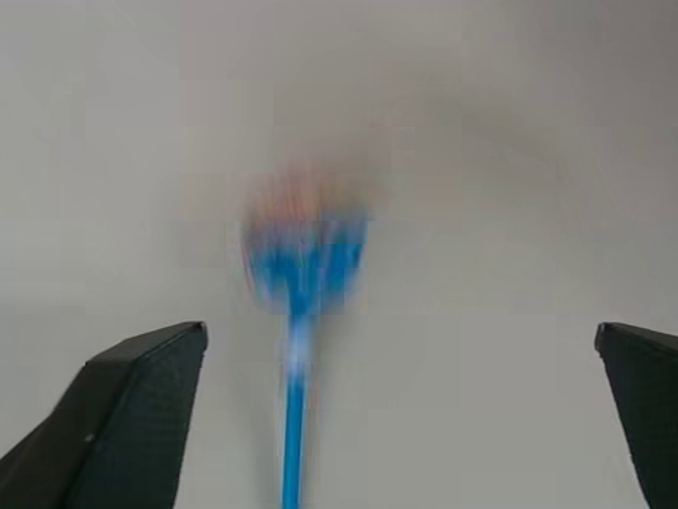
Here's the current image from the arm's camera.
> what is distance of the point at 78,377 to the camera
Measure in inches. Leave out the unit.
2.9
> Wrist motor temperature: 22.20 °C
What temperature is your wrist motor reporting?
My wrist motor is reporting 22.20 °C.
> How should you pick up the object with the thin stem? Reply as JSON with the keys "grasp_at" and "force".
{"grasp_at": "stem", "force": "gentle"}
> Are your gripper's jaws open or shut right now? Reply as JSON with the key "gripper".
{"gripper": "open"}
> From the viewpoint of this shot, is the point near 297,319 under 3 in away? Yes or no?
No
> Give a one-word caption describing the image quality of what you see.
Blurry
